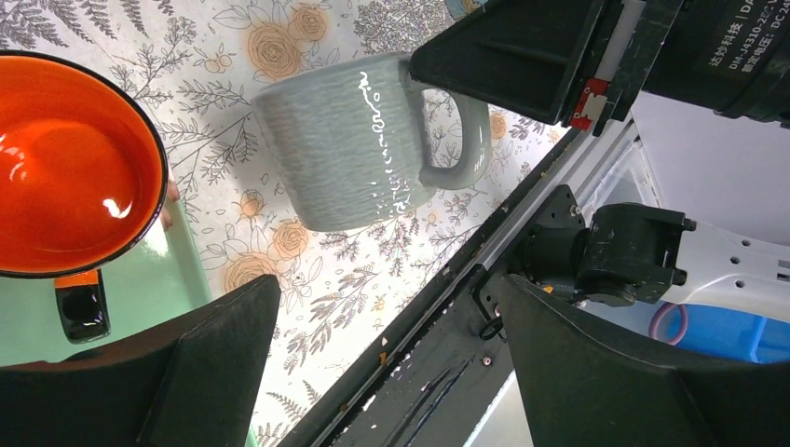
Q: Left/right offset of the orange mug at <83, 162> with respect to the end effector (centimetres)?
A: left by 17.8
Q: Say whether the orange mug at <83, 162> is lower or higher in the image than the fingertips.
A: higher
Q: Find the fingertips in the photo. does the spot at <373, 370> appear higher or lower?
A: lower
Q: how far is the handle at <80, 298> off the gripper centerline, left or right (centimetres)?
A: left by 13.5
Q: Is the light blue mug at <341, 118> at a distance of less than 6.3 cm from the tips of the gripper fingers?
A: no
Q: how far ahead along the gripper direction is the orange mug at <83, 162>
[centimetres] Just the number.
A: 9.3
